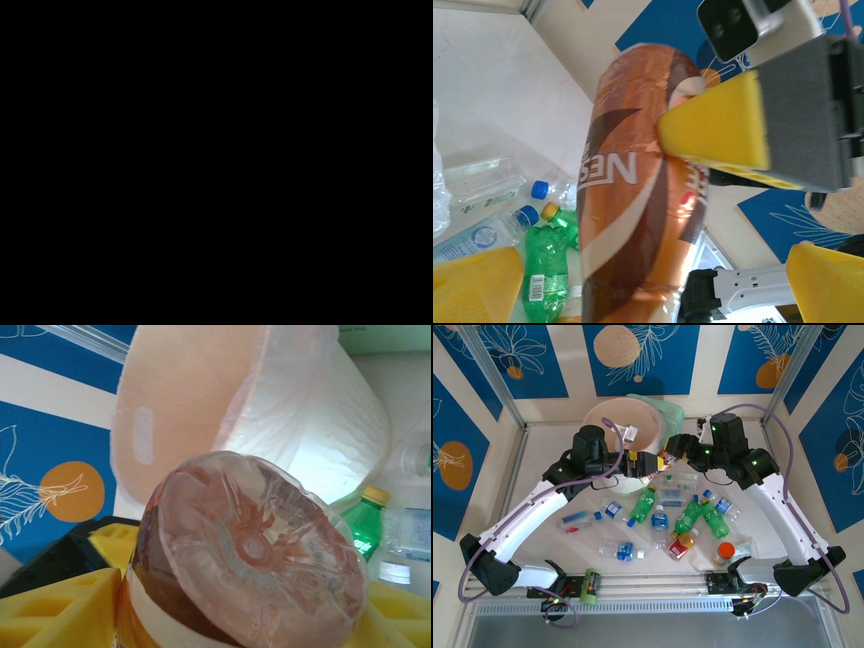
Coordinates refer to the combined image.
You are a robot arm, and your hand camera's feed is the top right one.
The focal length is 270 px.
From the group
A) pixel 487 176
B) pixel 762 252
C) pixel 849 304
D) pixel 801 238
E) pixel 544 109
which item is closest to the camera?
pixel 849 304

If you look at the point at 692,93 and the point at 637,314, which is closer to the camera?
the point at 637,314

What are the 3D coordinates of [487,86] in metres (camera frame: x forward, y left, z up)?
(0.505, 0.311, 0.144)

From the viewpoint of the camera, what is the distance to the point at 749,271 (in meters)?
0.432

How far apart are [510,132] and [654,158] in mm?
468

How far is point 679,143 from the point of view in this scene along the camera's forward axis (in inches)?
3.91

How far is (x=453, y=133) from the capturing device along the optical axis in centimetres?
41.8

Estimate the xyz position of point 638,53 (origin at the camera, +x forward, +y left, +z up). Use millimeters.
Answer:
(128, 5, 52)

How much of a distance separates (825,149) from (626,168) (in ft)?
0.238

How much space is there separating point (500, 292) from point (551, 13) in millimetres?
807

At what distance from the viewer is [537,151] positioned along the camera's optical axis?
1.679 ft

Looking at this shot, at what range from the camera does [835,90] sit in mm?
112

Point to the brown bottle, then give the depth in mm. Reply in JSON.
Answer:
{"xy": [634, 202], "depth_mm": 101}

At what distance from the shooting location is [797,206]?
651 millimetres

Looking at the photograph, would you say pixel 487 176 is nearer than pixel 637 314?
No

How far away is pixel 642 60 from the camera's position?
125 mm

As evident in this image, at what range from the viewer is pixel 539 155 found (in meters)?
0.510

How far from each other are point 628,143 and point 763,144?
0.166 feet
